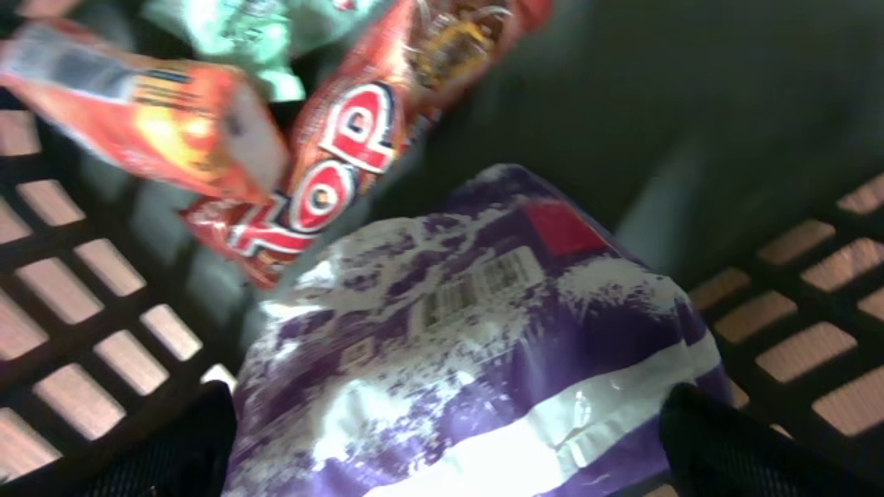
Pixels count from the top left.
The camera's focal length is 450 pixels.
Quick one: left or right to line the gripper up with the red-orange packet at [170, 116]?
left

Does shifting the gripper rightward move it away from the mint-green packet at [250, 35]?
yes

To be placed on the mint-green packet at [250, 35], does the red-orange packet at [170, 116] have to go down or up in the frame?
up

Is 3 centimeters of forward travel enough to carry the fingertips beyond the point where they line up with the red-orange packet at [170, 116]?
no

